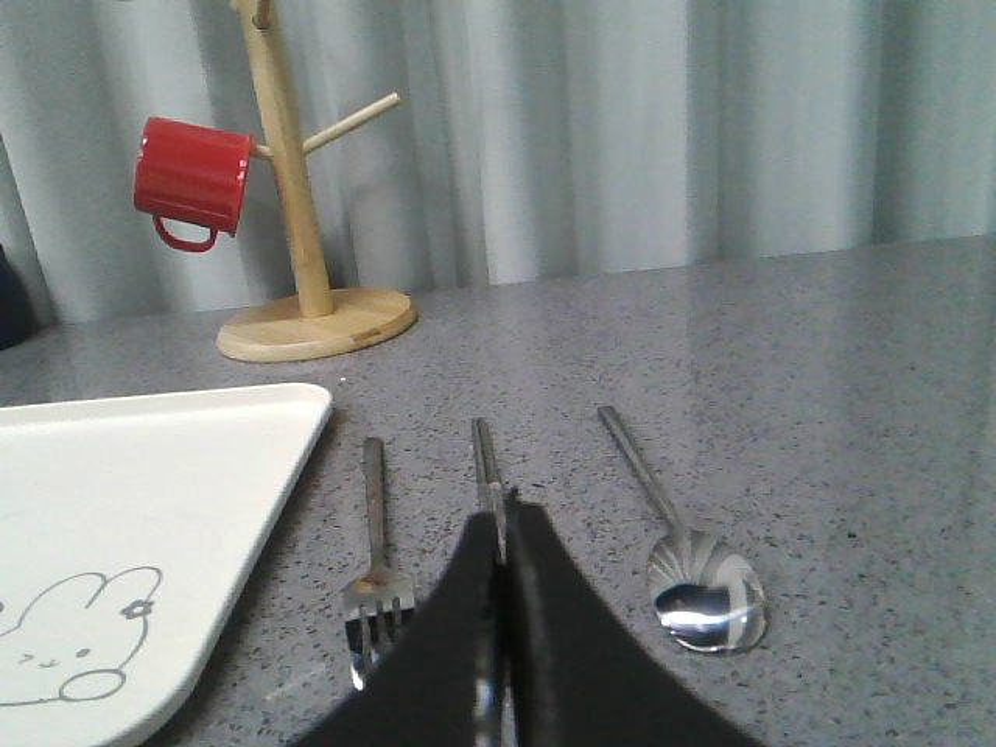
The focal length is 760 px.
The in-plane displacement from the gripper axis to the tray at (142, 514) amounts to 16.3 centimeters left and 11.9 centimeters down.
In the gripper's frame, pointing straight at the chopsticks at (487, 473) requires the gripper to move down.
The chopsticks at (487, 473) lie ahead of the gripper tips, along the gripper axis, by 21.5 centimeters.
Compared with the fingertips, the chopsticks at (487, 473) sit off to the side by 0.7 centimeters left.
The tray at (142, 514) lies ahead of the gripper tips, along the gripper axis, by 20.3 centimeters.
